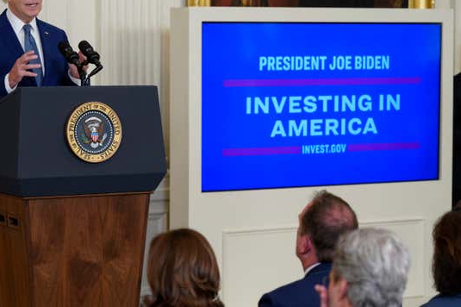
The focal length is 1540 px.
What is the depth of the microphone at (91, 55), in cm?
660.8
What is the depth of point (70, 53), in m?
6.803
